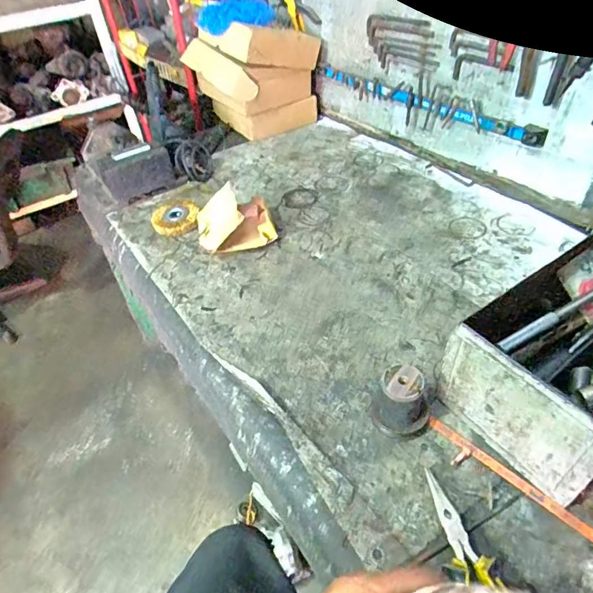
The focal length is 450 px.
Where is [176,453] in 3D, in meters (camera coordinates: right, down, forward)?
(-0.323, 0.422, 1.207)

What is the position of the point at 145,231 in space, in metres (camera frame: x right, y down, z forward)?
(-0.316, -0.135, 0.937)

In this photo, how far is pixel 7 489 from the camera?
1.188 meters

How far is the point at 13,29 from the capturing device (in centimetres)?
164.6

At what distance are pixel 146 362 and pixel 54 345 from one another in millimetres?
406

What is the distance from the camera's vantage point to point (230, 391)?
0.649 meters

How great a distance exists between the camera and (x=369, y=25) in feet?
3.336

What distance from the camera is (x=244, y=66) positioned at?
108.5 centimetres

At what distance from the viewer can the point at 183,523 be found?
1065 millimetres

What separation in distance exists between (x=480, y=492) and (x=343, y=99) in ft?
3.375

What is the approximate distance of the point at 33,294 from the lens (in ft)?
5.657

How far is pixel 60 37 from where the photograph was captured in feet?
5.834

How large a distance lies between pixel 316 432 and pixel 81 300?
1.481m

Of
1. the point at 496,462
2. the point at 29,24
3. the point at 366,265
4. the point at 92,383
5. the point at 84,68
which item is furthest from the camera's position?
the point at 84,68

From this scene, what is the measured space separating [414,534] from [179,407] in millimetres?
941

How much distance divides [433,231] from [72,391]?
1198 mm

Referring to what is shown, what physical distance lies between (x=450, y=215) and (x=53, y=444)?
3.991 ft

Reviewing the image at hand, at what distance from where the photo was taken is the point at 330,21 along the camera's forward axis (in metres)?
1.129

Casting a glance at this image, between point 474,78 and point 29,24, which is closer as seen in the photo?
point 474,78

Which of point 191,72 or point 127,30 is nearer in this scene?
point 191,72

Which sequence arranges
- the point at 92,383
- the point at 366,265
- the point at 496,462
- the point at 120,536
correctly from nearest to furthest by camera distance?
the point at 496,462, the point at 366,265, the point at 120,536, the point at 92,383

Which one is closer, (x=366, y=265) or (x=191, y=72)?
(x=366, y=265)

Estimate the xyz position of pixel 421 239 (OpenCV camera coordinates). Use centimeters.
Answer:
(23.9, -10.9, 86.0)
